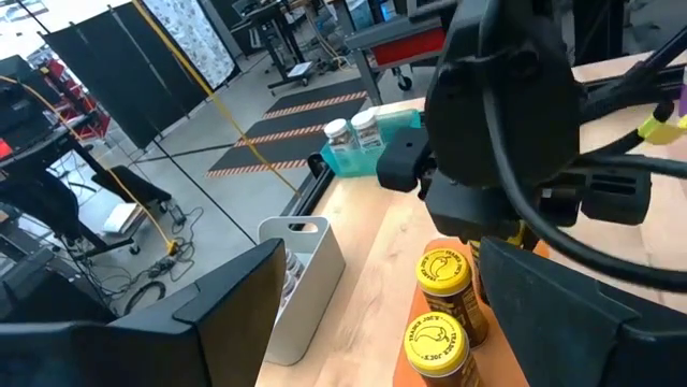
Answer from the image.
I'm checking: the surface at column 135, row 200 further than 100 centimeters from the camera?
Yes.
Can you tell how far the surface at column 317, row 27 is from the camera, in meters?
4.429
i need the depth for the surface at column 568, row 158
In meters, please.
0.141
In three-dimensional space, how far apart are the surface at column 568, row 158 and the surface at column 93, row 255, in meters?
3.365
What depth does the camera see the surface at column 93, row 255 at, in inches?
107.6
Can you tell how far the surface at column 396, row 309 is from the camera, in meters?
0.438
